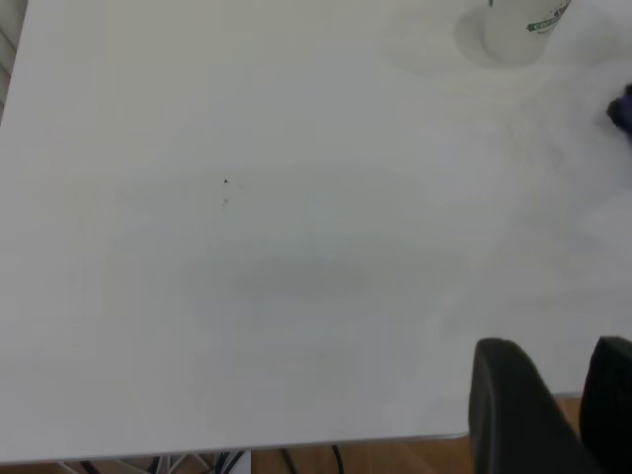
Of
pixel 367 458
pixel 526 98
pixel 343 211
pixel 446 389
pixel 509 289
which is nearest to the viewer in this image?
pixel 446 389

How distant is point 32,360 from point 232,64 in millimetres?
343

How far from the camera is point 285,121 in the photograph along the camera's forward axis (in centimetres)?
59.6

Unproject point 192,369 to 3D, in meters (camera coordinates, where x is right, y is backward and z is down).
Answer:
(-0.106, -0.491, 0.102)

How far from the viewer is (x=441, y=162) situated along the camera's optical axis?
0.570m

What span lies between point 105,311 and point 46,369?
6.3 cm

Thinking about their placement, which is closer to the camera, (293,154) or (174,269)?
(174,269)

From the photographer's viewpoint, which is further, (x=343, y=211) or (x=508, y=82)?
(x=508, y=82)

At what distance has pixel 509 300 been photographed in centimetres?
50.8

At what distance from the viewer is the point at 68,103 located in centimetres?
61.4

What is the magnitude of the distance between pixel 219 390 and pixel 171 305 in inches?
3.39

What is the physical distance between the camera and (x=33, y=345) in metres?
0.505

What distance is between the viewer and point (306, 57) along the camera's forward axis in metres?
0.631

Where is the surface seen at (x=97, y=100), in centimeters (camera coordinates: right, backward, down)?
(-22.7, -61.5, -14.5)

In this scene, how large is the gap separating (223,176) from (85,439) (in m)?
0.254

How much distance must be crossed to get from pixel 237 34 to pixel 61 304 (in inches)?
13.03

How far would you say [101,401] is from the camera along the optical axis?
483 millimetres

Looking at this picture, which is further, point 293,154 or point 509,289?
point 293,154

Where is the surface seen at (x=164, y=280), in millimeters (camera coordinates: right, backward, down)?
(-137, -526, 32)

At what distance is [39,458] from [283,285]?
22.9 centimetres

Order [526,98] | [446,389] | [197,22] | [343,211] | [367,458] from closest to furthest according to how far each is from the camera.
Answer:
[446,389] → [343,211] → [526,98] → [197,22] → [367,458]

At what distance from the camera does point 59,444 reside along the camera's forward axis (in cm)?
47.0

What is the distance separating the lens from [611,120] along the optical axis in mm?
583
